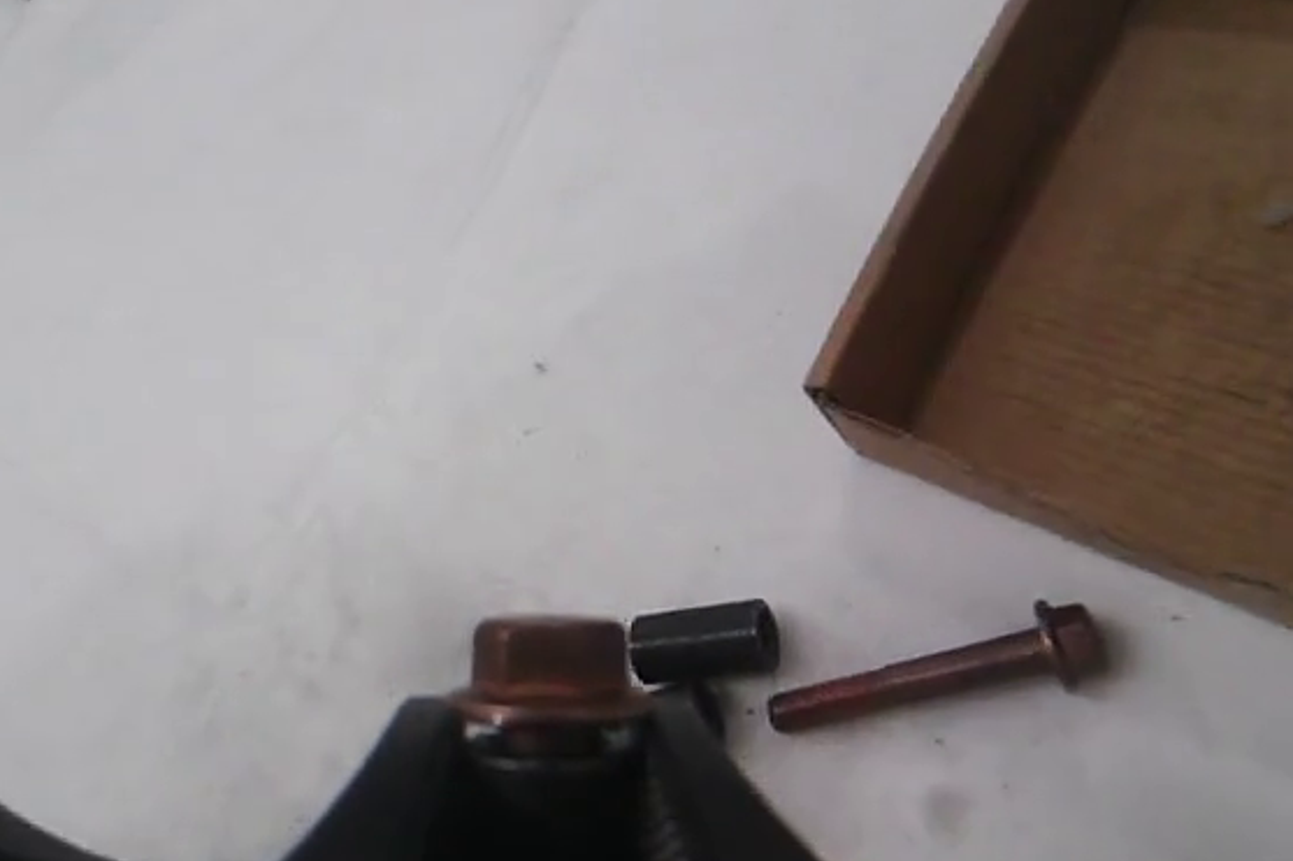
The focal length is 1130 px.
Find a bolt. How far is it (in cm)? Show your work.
Location: (551, 655)
Edges: (473, 671), (627, 666)
Span in pixels = sqrt((627 - 473)**2 + (671 - 666)**2) = 154 px
Physical span ~ 1.5 cm
Depth = focal length * physical span / span in pixels = 1130 * 1.5 / 154 = 11.0 cm
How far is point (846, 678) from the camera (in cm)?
26.7
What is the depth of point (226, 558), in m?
0.391
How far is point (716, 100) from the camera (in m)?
0.358
